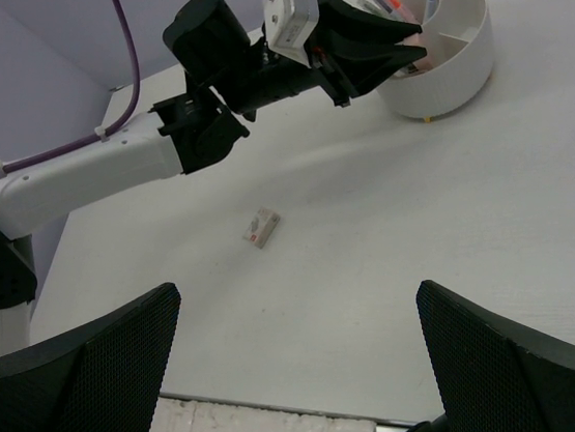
The spot at (x=292, y=423) appears at a camera distance of 44.0 cm.
The spot at (x=152, y=221) appears at a camera distance of 75.5 cm.
The spot at (x=22, y=147) appears at a camera distance of 92.5 cm.
